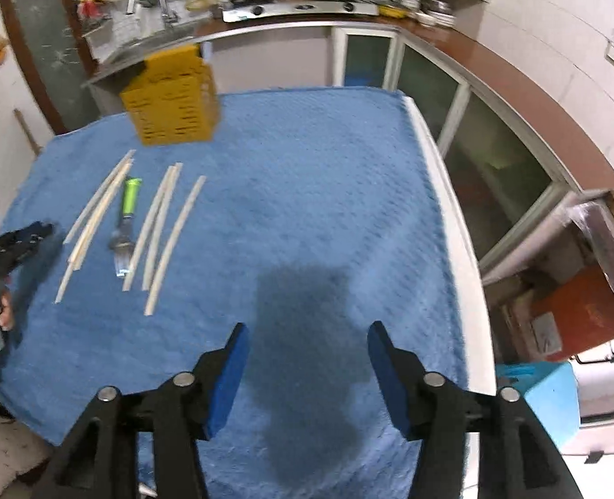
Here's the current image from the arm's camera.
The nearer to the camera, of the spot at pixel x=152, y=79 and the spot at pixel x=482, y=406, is the spot at pixel x=482, y=406.
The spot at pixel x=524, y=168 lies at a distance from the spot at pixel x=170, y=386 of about 92 cm.
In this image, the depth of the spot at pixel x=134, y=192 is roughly 37 cm.
